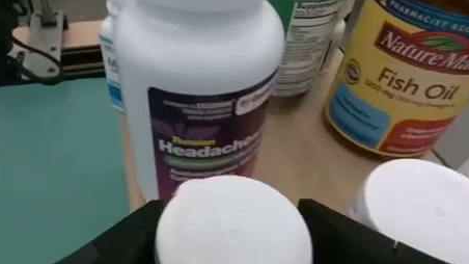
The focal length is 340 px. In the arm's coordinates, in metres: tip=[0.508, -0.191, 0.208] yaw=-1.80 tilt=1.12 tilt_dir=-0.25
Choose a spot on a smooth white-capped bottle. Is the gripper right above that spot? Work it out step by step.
Smooth white-capped bottle: pixel (232, 238)
Where the gripper would land: (230, 211)
Error right in the image: about -0.003 m
Error up in the image: about -0.019 m
Image right, in the arm's axes = (cos(yaw), sin(yaw)) = (cos(-1.80), sin(-1.80)) = (-0.227, -0.974)
Image up, in the arm's axes = (-sin(yaw), cos(yaw)) = (0.974, -0.227)
Move = error right * image right + error up * image up = -0.003 * (-0.227, -0.974) + (-0.019) * (0.974, -0.227) = (-0.018, 0.007) m
Target = tip + move = (0.508, -0.191) + (-0.018, 0.007) = (0.490, -0.184) m
Distance to move = sqrt((-0.018)^2 + 0.007^2) = 0.019 m
Lined up (within 0.02 m)? 0.019 < 0.02, so yes
